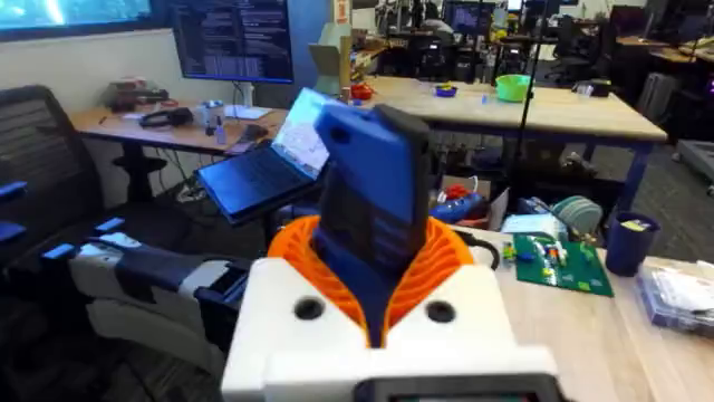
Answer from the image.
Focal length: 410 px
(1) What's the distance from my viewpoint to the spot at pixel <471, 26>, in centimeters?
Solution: 523.5 centimeters.
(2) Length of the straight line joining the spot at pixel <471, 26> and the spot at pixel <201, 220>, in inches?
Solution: 167.1 inches.
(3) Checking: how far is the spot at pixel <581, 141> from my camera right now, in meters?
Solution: 2.231 meters.
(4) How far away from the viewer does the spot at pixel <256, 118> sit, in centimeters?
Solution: 198.0 centimeters.
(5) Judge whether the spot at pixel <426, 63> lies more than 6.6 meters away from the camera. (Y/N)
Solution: N.
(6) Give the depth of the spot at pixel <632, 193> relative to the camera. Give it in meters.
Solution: 2.188 meters.
